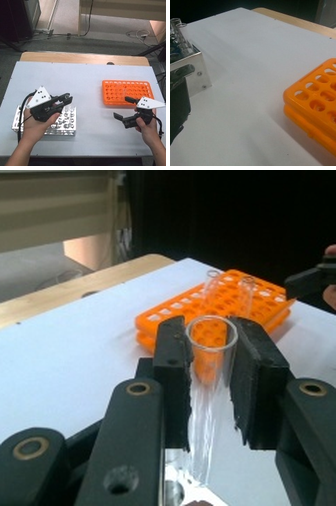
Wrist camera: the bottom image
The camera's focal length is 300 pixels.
Measured from the camera, the surface at 275,260 is 117.5 cm away.
Going straight from the surface at 297,264 to the surface at 317,324 covers 70.7 cm.
Relative to the camera, the surface at 178,387 sits at a depth of 8.0 cm.
The camera sees the surface at 27,257 at a depth of 225.4 cm.
